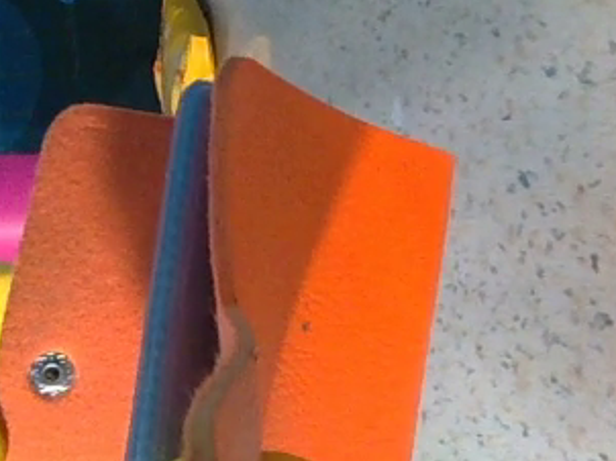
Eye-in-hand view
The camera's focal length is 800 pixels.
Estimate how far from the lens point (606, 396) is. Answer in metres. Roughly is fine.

0.17

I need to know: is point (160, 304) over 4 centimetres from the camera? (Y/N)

Y.

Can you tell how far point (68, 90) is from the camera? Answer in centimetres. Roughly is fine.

73

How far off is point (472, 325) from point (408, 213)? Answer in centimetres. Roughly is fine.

9

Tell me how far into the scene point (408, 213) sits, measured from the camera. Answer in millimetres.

137

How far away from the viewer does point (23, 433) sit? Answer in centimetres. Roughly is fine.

14

